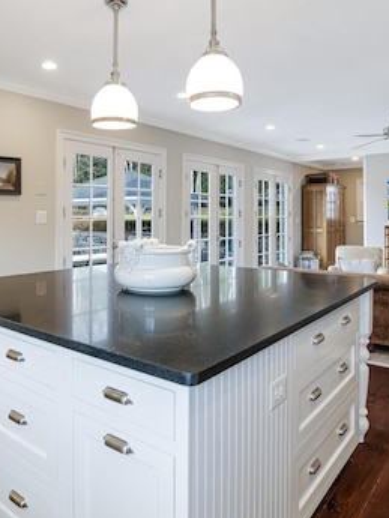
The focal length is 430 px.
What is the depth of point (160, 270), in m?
1.764
